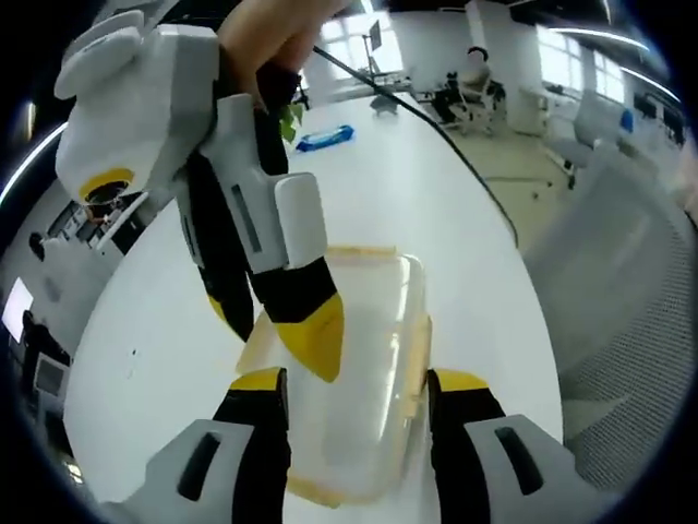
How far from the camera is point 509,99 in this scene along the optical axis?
1.987m

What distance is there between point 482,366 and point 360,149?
1.811ft

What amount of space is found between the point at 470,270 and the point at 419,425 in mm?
167

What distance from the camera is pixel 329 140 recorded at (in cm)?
61.4

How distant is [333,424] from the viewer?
0.155m

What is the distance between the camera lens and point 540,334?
161mm

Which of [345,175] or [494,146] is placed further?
[494,146]

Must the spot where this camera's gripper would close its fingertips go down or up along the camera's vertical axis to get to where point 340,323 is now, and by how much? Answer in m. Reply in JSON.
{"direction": "up", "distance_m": 0.023}

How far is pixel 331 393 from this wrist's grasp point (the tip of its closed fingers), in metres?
0.080

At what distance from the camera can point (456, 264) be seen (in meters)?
0.242

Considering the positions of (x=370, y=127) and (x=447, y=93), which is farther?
(x=447, y=93)

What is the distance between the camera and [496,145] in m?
2.137

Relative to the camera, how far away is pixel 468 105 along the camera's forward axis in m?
2.186

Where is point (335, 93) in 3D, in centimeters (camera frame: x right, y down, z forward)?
(-36.4, -297.4, 328.3)

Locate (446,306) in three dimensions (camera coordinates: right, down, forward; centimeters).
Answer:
(8.8, 4.3, 21.1)

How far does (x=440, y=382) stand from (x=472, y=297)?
15.1 centimetres

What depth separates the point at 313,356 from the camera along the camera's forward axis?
94mm

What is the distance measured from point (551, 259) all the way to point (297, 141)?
0.855 metres

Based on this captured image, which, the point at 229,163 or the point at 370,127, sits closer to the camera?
the point at 229,163

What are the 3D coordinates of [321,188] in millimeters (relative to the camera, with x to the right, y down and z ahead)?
(-68, -144, 433)

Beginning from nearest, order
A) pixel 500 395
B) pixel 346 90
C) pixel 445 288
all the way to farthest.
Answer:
1. pixel 500 395
2. pixel 445 288
3. pixel 346 90

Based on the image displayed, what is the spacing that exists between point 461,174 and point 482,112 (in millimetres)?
2924

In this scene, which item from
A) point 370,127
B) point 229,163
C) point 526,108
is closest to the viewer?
point 229,163

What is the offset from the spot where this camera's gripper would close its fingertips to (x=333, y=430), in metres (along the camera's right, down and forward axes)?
(-0.016, 0.087, 0.027)

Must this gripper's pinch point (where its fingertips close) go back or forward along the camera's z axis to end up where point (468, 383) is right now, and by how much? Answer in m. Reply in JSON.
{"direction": "back", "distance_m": 0.046}

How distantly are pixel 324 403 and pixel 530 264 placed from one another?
0.895 ft

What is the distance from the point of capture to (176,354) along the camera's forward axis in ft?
0.753
